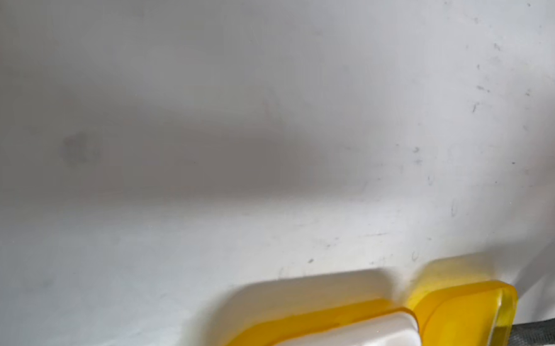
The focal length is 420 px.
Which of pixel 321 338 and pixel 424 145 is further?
pixel 424 145

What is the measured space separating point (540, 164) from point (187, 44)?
0.550ft

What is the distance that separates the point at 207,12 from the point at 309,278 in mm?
63

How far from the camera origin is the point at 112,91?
3.22 inches

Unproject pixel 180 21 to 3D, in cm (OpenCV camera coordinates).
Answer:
(-1.6, -2.4, 8.5)

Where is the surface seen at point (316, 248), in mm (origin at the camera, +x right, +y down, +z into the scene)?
(11, 19, 113)

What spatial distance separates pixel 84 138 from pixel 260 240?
0.04 meters

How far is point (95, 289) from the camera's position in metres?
0.09

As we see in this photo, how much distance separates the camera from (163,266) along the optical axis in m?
0.09

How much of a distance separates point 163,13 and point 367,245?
7.5 cm

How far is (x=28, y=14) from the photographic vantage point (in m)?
0.07

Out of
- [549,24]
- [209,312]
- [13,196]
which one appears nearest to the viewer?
[13,196]

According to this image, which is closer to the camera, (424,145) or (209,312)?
(209,312)

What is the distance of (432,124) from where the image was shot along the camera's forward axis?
128 millimetres

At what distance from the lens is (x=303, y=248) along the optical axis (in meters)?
0.11

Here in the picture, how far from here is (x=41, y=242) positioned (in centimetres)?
8.1

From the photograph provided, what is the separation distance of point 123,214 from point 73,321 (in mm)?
20

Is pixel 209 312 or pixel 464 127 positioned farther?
pixel 464 127

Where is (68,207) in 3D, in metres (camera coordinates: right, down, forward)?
(-0.033, 0.006, 0.081)

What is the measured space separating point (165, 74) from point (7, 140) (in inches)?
1.00

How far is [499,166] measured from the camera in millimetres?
157

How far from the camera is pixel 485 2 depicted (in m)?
0.13

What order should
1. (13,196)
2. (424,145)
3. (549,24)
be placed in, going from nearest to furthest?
(13,196) → (424,145) → (549,24)
